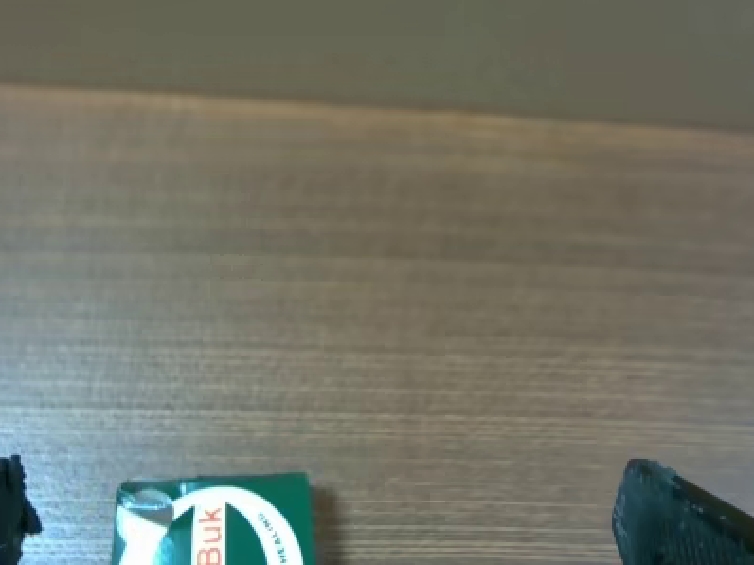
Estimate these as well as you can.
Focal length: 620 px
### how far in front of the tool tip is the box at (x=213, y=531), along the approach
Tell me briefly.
That'd be 6.5 centimeters.

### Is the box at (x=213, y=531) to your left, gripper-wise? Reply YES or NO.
YES.

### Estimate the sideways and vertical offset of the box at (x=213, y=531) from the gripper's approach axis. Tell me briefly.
The gripper should go 3.4 centimeters left and 8.3 centimeters down.

